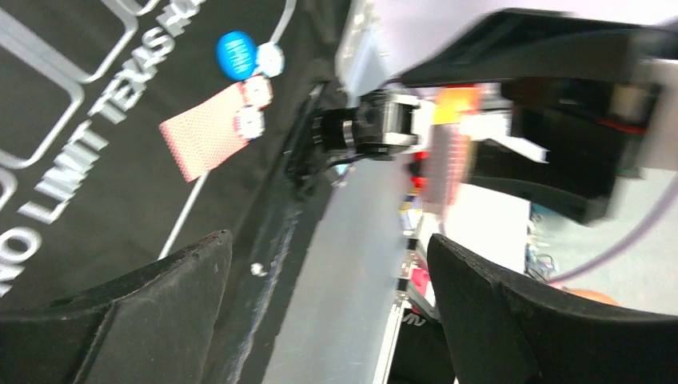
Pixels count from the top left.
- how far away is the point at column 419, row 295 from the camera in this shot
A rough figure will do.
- About 918 millimetres
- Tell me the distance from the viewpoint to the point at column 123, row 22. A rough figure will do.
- About 286 millimetres
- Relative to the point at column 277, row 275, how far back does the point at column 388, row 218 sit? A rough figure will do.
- About 305 millimetres
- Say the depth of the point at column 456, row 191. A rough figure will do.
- About 197 millimetres
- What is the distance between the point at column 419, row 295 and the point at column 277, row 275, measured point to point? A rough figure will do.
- About 569 millimetres
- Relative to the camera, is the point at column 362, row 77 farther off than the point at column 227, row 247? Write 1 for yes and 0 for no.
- 1
